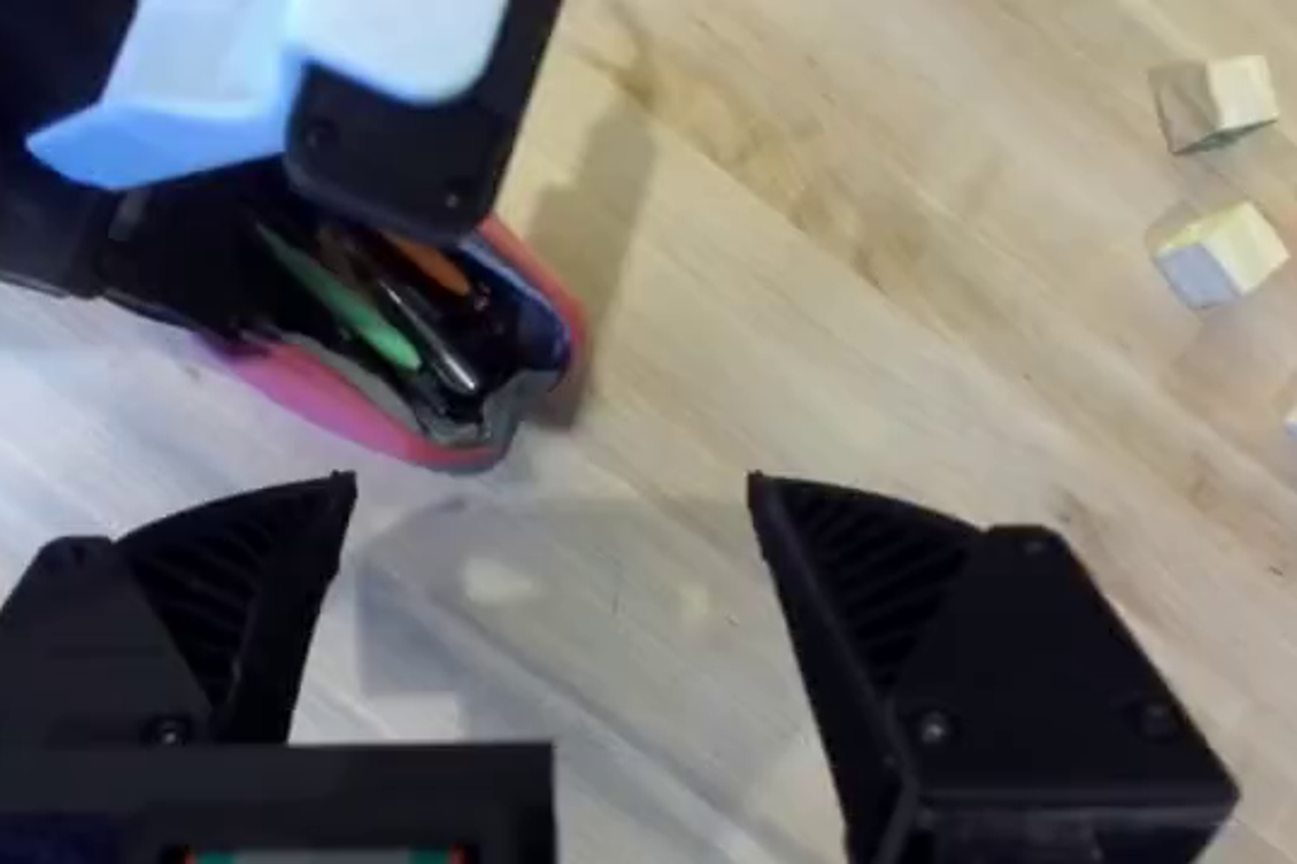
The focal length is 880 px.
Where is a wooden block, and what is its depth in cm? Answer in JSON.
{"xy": [1218, 104], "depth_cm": 38.2}
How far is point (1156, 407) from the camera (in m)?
0.404
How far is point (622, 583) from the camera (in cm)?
38.0
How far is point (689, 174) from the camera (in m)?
0.392
